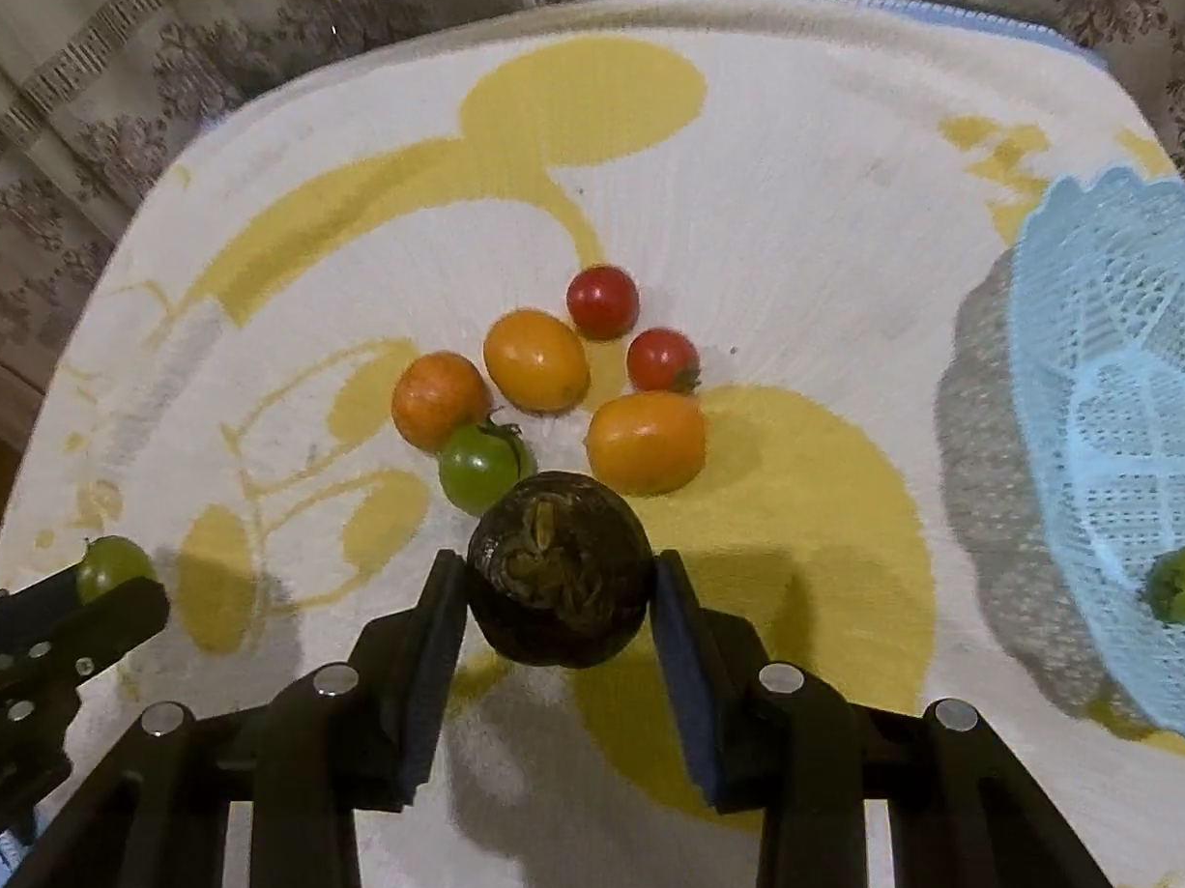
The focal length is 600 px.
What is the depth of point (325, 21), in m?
0.421
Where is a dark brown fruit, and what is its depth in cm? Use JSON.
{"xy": [562, 573], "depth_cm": 10.9}
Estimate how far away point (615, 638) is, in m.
0.112
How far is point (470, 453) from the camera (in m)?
0.208
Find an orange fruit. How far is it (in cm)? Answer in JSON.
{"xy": [535, 359], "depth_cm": 21.7}
